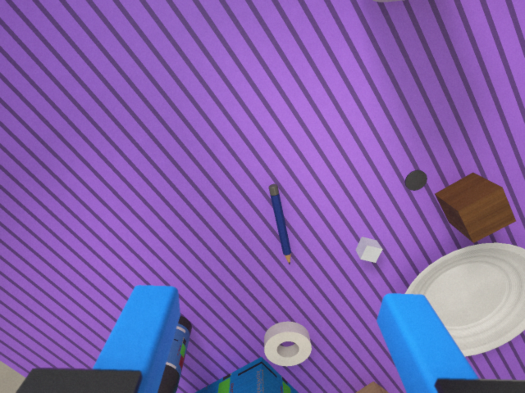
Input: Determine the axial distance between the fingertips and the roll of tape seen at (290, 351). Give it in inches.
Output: around 9.4 inches
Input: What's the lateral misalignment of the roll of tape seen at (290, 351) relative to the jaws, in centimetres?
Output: right by 3.8 centimetres
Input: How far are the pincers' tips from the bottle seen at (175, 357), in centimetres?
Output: around 34.9 centimetres
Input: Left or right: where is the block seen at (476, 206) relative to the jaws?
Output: right
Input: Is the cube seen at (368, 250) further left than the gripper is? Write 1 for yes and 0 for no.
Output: 0
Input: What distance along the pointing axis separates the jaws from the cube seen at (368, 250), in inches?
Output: around 9.4 inches
